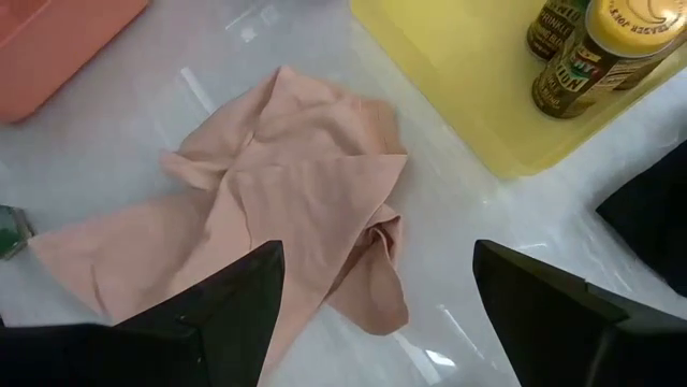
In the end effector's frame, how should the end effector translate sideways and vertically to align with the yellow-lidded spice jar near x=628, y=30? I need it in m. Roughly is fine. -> The in-plane displacement from the gripper axis to the yellow-lidded spice jar near x=628, y=30 amounts to 0.15 m to the right and 0.07 m up.
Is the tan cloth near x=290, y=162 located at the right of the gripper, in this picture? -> no
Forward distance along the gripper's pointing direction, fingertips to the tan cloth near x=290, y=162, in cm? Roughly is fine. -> Still 18 cm.
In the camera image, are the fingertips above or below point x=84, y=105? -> In the camera image, the fingertips are below point x=84, y=105.
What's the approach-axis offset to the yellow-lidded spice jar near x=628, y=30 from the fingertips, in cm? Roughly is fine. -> 12 cm.
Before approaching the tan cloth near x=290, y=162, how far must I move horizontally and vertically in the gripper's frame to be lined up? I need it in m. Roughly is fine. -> The sideways and vertical offset from the gripper's axis to the tan cloth near x=290, y=162 is 0.06 m to the left and 0.02 m down.
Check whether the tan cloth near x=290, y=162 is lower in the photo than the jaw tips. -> No.
